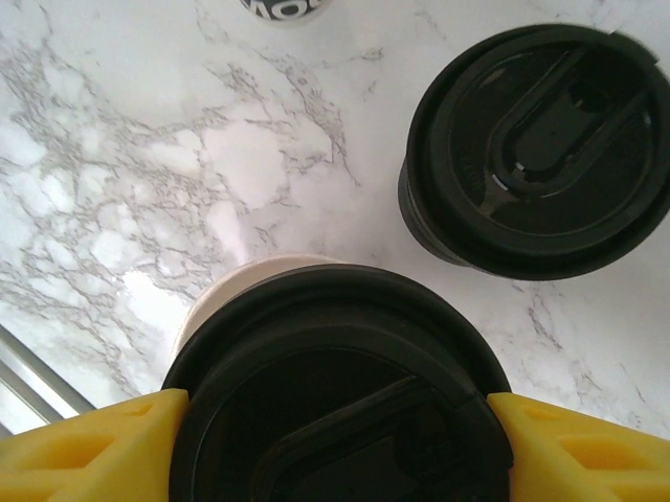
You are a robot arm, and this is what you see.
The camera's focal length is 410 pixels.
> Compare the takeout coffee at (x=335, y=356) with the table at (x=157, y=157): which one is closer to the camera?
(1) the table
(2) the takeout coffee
2
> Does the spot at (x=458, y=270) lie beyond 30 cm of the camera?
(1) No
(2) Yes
1
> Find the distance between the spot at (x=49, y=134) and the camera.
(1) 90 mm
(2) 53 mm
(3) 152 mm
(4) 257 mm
4
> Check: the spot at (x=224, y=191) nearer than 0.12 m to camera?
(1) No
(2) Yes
1
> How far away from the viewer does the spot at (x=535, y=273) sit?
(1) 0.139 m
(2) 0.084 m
1
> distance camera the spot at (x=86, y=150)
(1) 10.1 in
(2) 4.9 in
1
